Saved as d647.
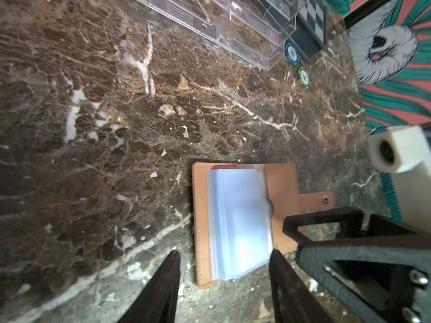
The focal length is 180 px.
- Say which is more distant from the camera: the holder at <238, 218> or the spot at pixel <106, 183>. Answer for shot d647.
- the holder at <238, 218>
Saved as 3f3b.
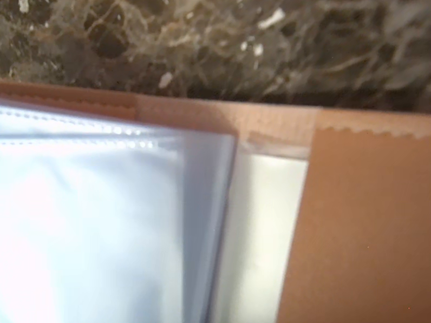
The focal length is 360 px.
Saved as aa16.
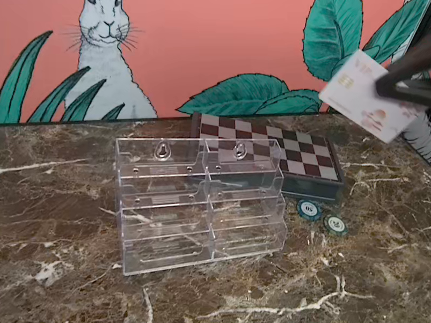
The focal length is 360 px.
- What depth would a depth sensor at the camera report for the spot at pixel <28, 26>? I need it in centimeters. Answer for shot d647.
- 12.9 centimeters
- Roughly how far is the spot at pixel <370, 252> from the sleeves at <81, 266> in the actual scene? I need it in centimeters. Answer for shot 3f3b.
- 6.3 centimeters
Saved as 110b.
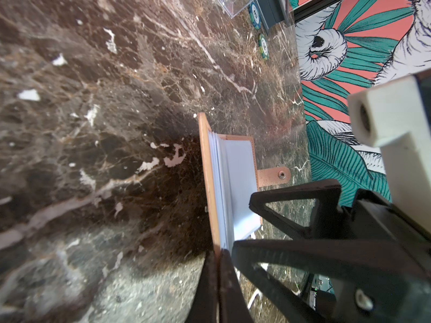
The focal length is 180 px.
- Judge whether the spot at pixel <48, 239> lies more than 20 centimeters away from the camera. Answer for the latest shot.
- no
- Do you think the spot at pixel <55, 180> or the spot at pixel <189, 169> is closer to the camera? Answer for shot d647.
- the spot at pixel <55, 180>
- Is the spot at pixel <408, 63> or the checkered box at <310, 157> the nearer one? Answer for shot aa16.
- the spot at pixel <408, 63>
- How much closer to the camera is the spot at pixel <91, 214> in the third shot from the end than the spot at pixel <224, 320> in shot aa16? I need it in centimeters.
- 31.1 centimeters
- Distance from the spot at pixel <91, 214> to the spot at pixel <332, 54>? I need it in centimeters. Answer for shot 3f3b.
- 6.1 centimeters
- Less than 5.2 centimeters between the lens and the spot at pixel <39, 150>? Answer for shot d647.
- no
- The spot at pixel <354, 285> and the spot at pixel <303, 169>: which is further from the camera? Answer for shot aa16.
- the spot at pixel <303, 169>
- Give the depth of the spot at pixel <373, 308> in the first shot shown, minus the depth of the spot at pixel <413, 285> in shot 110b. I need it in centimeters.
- 4.6 centimeters
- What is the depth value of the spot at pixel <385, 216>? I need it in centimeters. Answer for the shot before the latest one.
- 56.3 centimeters
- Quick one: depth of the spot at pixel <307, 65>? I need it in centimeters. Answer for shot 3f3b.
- 8.2 centimeters
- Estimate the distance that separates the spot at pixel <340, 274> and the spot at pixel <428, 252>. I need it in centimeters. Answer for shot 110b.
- 4.4 centimeters
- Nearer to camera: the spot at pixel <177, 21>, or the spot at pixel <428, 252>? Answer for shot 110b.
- the spot at pixel <428, 252>
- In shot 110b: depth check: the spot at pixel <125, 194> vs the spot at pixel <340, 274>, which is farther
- the spot at pixel <125, 194>
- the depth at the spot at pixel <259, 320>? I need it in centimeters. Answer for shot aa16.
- 39.9 centimeters
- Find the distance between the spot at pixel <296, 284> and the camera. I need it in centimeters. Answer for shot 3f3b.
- 7.5 centimeters
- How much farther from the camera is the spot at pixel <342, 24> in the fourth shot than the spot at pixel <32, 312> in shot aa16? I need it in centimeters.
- 19.8 centimeters
